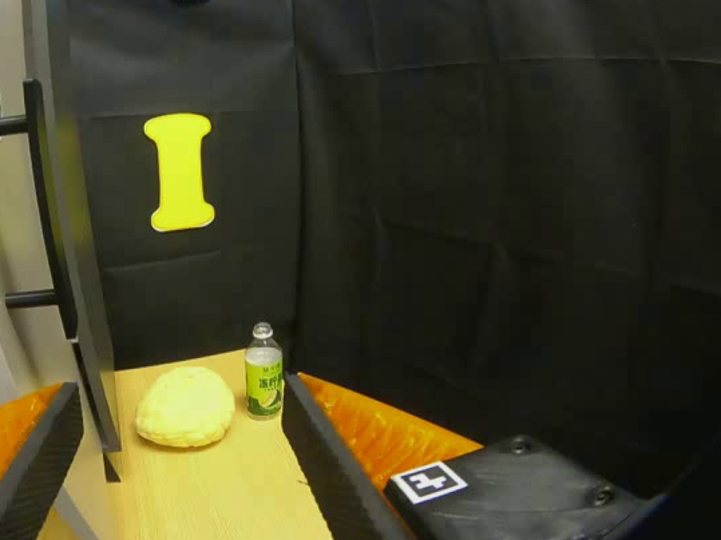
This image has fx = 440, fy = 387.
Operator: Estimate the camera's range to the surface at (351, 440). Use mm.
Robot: 114
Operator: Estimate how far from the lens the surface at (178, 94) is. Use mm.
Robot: 893
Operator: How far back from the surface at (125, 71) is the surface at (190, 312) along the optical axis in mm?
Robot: 341
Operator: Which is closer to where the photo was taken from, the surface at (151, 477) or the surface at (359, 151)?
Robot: surface at (151, 477)
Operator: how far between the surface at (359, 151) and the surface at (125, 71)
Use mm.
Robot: 620
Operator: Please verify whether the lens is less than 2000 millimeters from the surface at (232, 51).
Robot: yes
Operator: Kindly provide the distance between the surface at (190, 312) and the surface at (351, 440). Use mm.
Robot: 1113
